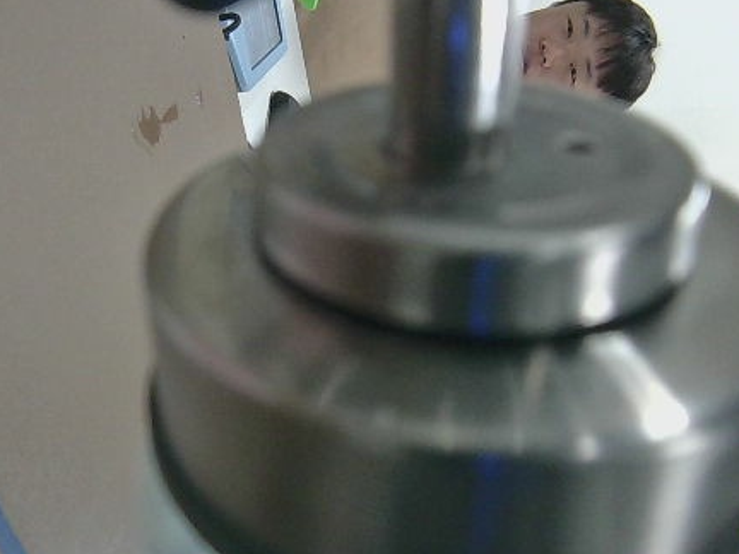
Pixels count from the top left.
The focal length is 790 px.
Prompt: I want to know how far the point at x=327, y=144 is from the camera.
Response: It's roughly 24.0 cm from the lens.

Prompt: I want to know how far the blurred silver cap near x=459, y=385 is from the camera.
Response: It's roughly 19.8 cm from the lens.

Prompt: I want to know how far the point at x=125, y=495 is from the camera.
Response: It's roughly 40.1 cm from the lens.

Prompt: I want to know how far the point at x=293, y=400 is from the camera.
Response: It's roughly 19.1 cm from the lens.

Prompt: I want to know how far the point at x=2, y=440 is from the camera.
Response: It's roughly 30.2 cm from the lens.

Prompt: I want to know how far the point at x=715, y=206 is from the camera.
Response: It's roughly 36.9 cm from the lens.

